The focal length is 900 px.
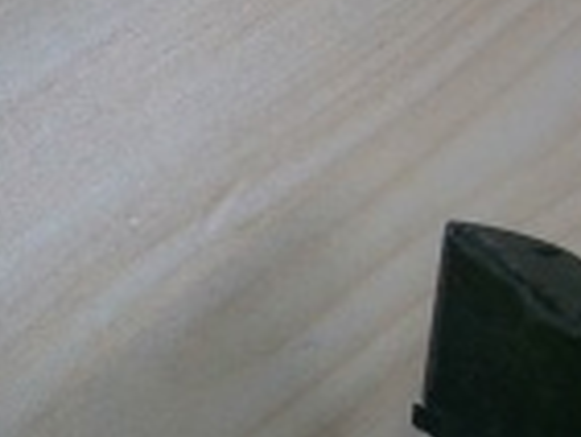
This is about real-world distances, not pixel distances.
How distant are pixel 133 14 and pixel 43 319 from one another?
0.162 ft

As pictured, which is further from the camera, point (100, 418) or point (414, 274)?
point (414, 274)

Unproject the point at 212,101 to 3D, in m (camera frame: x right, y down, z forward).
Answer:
(-0.012, -0.017, 0.133)

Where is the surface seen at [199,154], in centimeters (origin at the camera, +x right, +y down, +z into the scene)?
(-1.3, -0.9, 12.9)

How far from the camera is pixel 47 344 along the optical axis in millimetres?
112

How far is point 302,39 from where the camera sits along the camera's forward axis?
5.61 inches

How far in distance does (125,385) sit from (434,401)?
3.7 centimetres

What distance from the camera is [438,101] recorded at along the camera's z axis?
0.482 feet

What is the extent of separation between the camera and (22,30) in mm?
126

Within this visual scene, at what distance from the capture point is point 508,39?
15.6 cm

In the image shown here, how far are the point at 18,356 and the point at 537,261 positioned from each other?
61 millimetres

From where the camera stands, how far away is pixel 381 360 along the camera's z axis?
12.8 cm

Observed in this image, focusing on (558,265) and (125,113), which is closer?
(558,265)

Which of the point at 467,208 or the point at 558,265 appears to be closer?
the point at 558,265

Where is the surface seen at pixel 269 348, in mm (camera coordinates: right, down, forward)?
(-3, 17, 123)

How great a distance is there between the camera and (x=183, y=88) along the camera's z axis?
0.433ft

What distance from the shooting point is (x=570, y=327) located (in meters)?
0.08

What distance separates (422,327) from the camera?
0.433ft

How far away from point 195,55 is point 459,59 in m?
0.04

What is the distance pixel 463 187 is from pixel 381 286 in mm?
22
